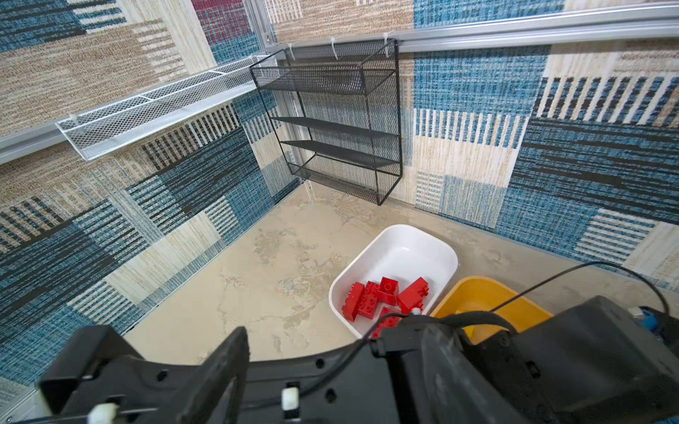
Estimate the distance from the fingertips to the red legos at 382,295.
a: 39.0 cm
b: 59.9 cm
a
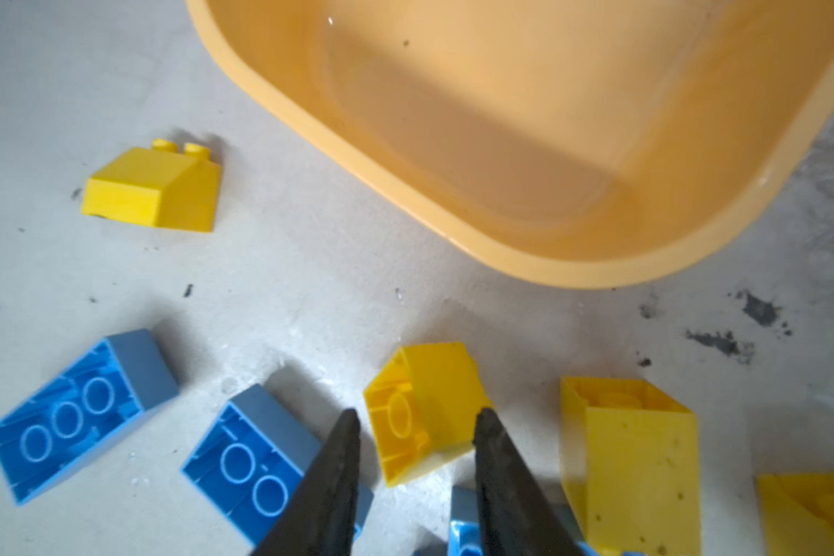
Estimate the distance from the fingertips to the yellow tub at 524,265.
a: 10.4 cm
b: 5.1 cm
b
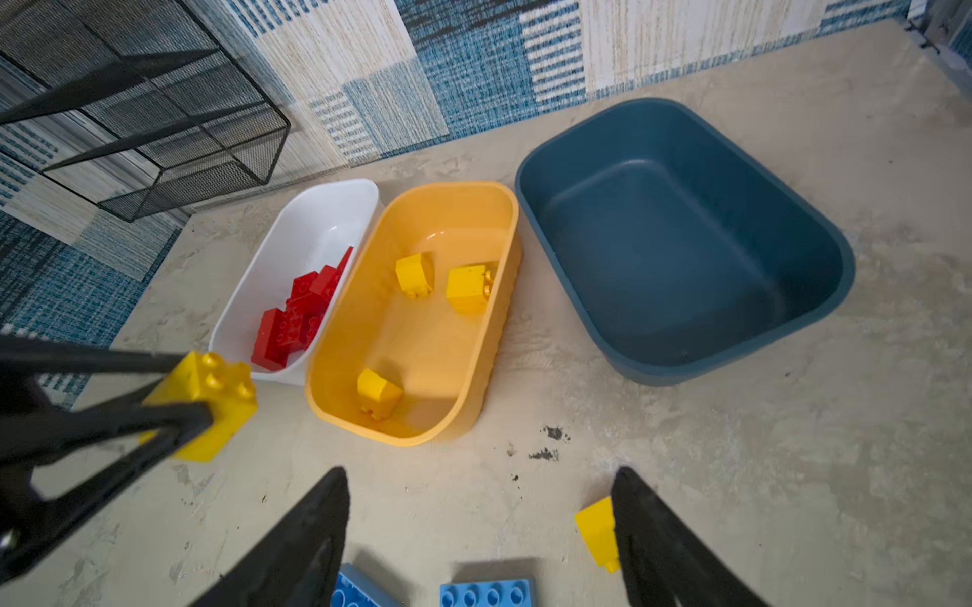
Estimate the distance from the fingertips to the yellow brick at 231,408.
a: 6.8 cm
b: 32.7 cm
c: 14.9 cm
c
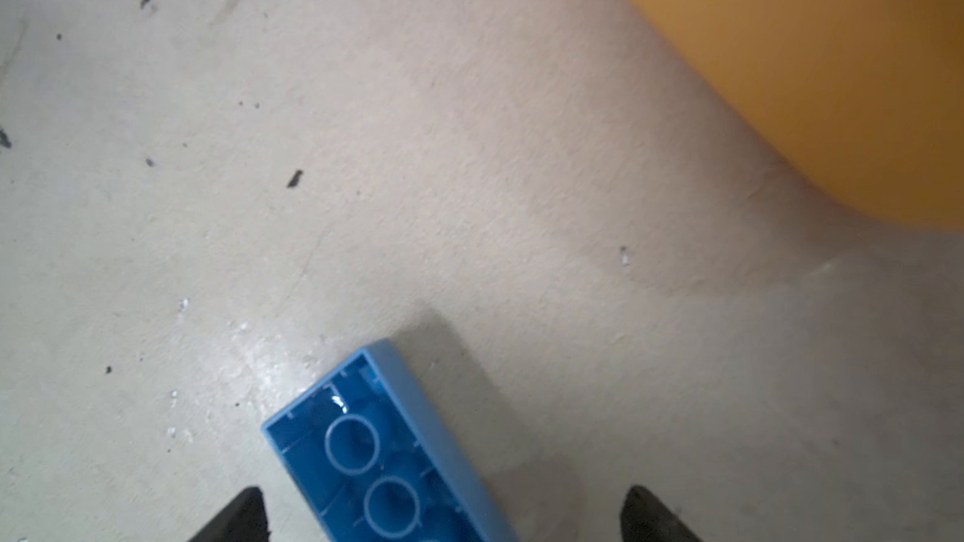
Estimate the distance from the fingertips to the upturned blue brick.
1.1 cm
